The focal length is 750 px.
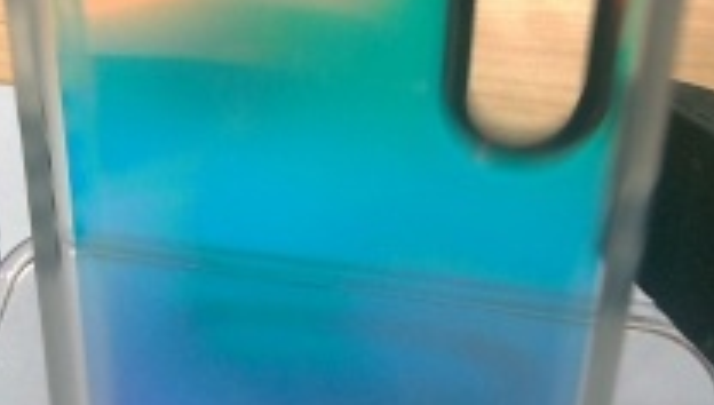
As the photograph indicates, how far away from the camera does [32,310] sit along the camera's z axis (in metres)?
0.176

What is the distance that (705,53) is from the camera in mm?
248

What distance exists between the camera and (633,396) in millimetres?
178

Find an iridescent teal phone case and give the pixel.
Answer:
[327, 149]

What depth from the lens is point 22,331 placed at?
174 millimetres
